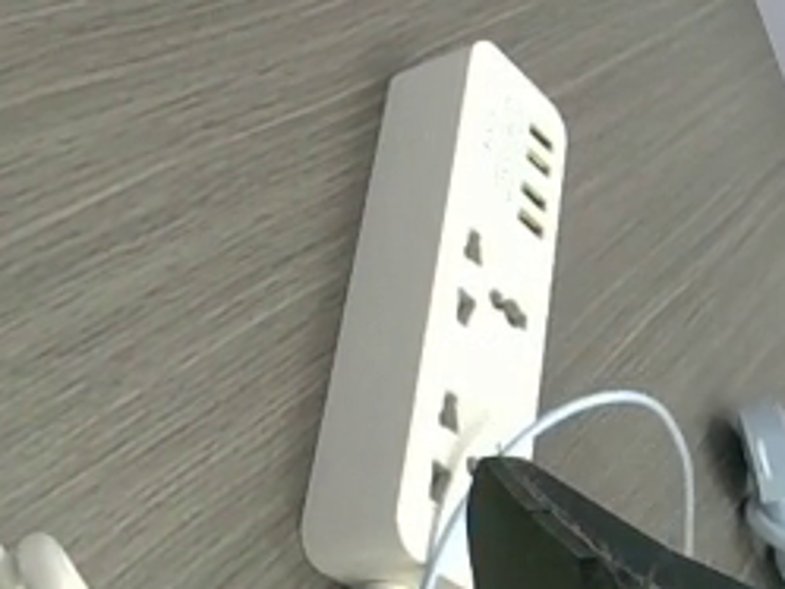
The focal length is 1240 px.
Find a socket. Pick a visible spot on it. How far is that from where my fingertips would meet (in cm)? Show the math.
Where the fingertips would meet: pixel (189, 479), depth ≈ 14.9 cm
Socket: pixel (436, 382), depth ≈ 30.4 cm
Ahead = object depth - fingertip depth = 30.4 - 14.9 = 15.5 cm
Right of the fingertips ≈ 5.7 cm
Down from the fingertips ≈ -0.5 cm
Straight-line distance = sqrt(ahead^2 + right^2 + down^2) = sqrt(15.5^2 + 5.7^2 + (-0.5)^2) = 16.5 cm
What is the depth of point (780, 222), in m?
0.564
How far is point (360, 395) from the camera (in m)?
0.311
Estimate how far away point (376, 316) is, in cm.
32.2
